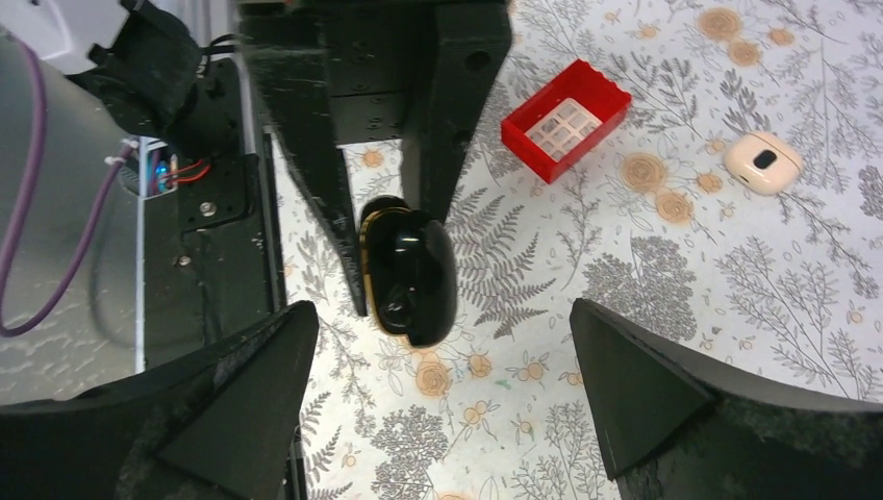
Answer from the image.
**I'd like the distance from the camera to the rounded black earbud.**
15.7 cm

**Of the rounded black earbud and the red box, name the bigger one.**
the red box

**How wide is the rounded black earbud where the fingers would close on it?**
3.3 cm

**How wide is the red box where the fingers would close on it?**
7.1 cm

